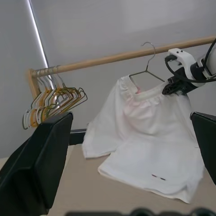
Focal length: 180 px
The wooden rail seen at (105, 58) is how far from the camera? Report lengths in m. 0.681 m
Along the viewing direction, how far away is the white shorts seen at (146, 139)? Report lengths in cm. 61.0 cm
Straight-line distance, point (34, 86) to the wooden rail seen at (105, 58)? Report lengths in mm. 295 mm
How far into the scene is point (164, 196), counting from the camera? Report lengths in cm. 37.1 cm
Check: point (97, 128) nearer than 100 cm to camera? yes
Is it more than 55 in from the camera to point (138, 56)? no
